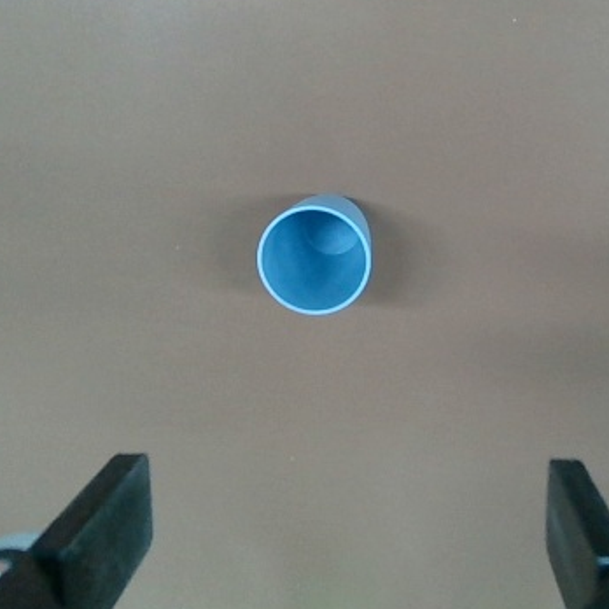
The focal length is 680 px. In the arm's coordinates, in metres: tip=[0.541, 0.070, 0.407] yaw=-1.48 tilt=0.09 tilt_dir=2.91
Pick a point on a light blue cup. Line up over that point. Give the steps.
Light blue cup: at (315, 247)
Going straight down, the gripper lands at: (396, 199)
Gap right in the image ~ -0.069 m
Gap up in the image ~ -0.041 m
Image right, in the arm's axes = (cos(yaw), sin(yaw)) = (cos(-1.48), sin(-1.48)) = (0.091, -0.996)
Image up, in the arm's axes = (-sin(yaw), cos(yaw)) = (0.996, 0.091)
Move = gap right * image right + gap up * image up = -0.069 * (0.091, -0.996) + (-0.041) * (0.996, 0.091) = (-0.047, 0.065) m
New position = tip + move = (0.541, 0.070) + (-0.047, 0.065) = (0.494, 0.135) m
Distance to move = sqrt((-0.047)**2 + 0.065**2) = 0.080 m
Lined up before moving (within 0.02 m)? 0.080 >= 0.02, so no
